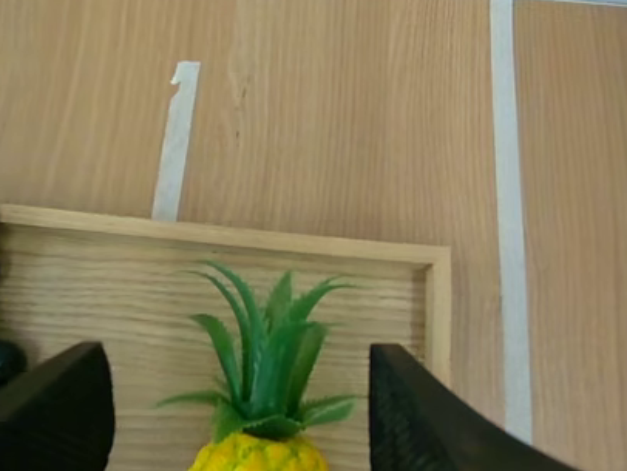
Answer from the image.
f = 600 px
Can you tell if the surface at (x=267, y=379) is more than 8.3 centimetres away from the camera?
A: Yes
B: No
A: Yes
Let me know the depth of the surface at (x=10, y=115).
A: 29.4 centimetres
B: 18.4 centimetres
A: 29.4 centimetres
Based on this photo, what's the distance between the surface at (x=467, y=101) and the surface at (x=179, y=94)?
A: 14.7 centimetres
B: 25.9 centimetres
A: 14.7 centimetres
